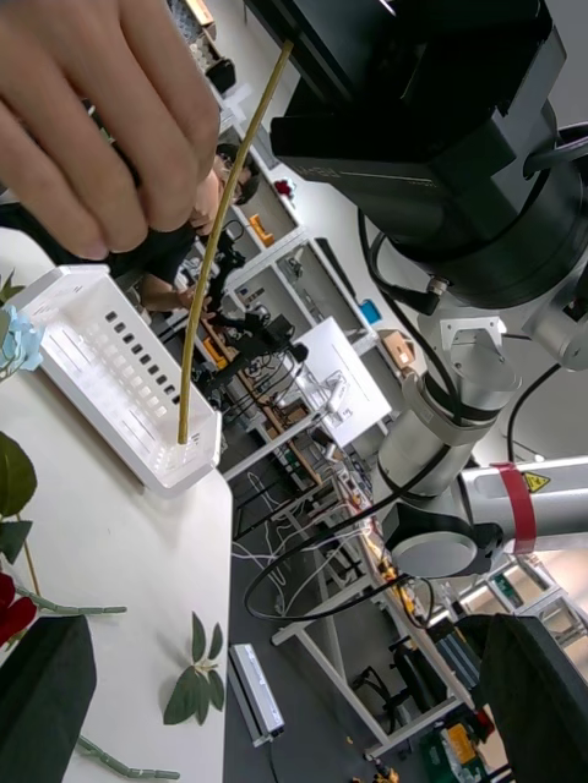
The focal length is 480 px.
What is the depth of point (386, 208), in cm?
21.0
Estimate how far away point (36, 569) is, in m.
0.449
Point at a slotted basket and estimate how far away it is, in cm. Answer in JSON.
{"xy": [92, 344], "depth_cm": 89.3}
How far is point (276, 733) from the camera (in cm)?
202.3
